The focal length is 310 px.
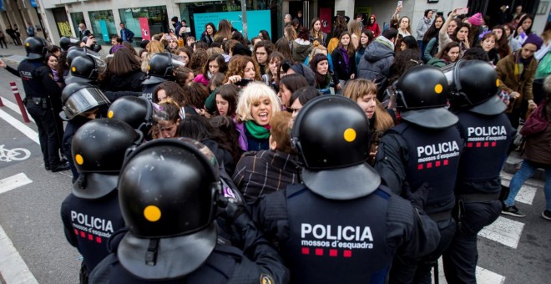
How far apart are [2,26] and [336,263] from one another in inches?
1763

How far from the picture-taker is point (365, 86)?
3012mm

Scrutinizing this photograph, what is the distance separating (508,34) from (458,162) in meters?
7.06

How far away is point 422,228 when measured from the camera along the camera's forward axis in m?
1.67

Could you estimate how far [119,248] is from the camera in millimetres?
1264

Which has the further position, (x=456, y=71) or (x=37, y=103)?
(x=37, y=103)

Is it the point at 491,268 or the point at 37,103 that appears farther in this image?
the point at 37,103

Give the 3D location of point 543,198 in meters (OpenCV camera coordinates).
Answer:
(3.84, 0.81, 4.50)

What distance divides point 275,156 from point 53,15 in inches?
1219

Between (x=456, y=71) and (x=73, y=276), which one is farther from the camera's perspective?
(x=73, y=276)

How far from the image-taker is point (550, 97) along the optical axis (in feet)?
12.1

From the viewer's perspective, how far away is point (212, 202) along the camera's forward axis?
1304 mm

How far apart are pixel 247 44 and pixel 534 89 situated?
6286 millimetres

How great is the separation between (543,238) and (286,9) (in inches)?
517

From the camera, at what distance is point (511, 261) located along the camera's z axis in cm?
341

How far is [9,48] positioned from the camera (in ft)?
87.2

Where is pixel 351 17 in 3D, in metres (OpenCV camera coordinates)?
(3.03, -5.01, 12.56)

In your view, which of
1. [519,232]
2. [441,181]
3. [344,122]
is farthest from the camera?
[519,232]

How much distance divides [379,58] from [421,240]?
15.1 ft

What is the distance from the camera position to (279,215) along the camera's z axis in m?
1.59

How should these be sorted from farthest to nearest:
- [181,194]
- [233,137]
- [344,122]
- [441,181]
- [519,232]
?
[519,232], [233,137], [441,181], [344,122], [181,194]

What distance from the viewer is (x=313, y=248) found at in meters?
1.54

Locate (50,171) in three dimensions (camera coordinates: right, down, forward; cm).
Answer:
(-424, 56, 591)
